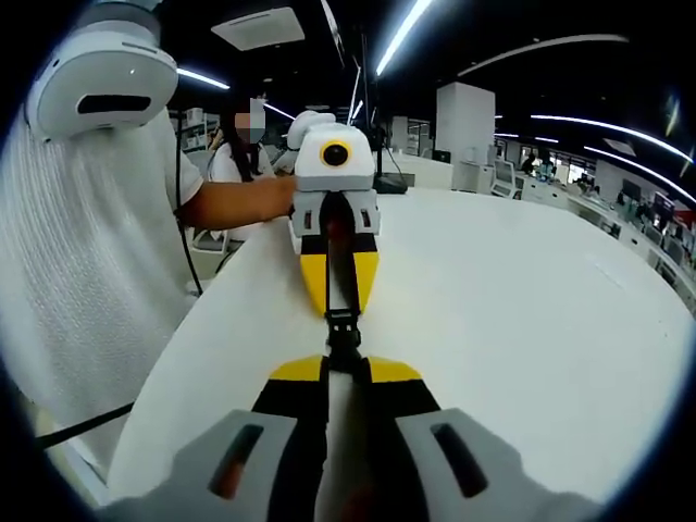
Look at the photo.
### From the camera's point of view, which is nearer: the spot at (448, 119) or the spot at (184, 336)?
spot at (184, 336)

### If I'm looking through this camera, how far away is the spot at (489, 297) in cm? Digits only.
18

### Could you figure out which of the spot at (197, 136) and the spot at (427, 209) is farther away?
spot at (197, 136)

